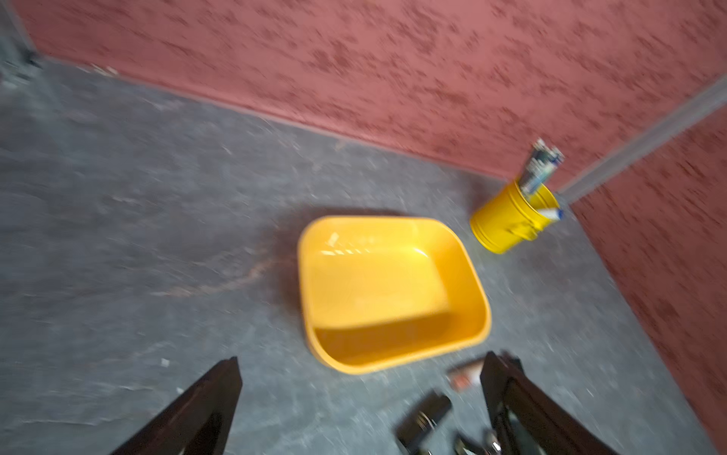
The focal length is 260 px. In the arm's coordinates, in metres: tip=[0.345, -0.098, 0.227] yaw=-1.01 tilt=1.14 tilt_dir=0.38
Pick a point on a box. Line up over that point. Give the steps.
Box: pixel (389, 291)
Spot straight below the gripper: (282, 406)
Gap right in the picture ≈ 0.126 m
Gap up in the picture ≈ 0.131 m
Picture right, in the arm's axes = (cos(yaw), sin(yaw)) = (cos(-1.01), sin(-1.01)) = (0.532, -0.847)
Picture up, in the arm's axes = (-sin(yaw), cos(yaw)) = (0.847, 0.532)
Move = gap right × picture right + gap up × picture up = 0.126 × (0.532, -0.847) + 0.131 × (0.847, 0.532) = (0.178, -0.037) m
New position = tip + move = (0.345, -0.098) + (0.178, -0.037) = (0.523, -0.135) m
Distance to move = √(0.178² + (-0.037)²) = 0.182 m
Lined up before the move (within 0.02 m)? 0.182 ≥ 0.02, so no
